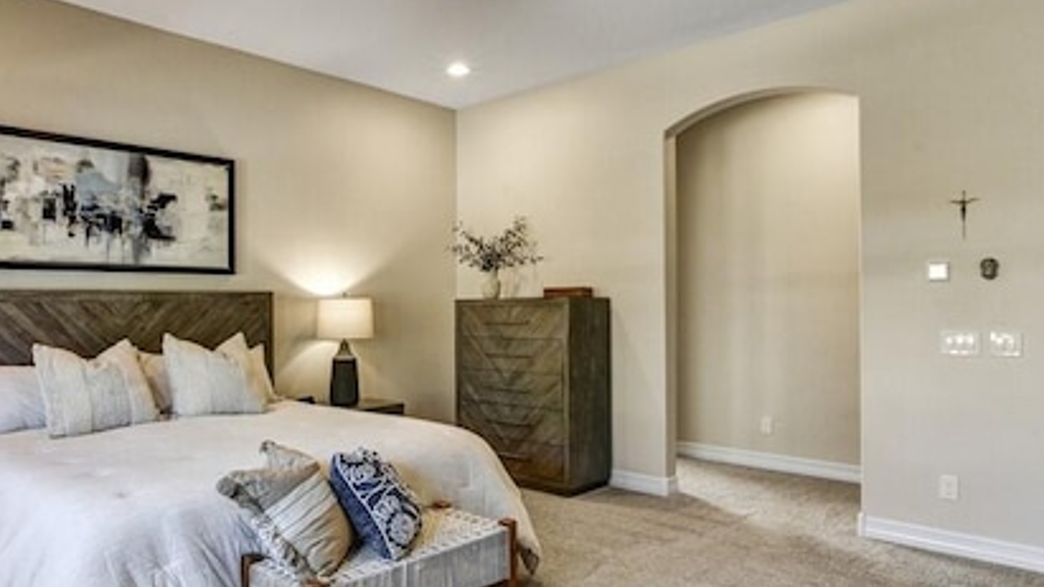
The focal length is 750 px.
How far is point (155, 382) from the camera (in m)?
4.062
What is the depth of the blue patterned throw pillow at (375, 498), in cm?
252.1
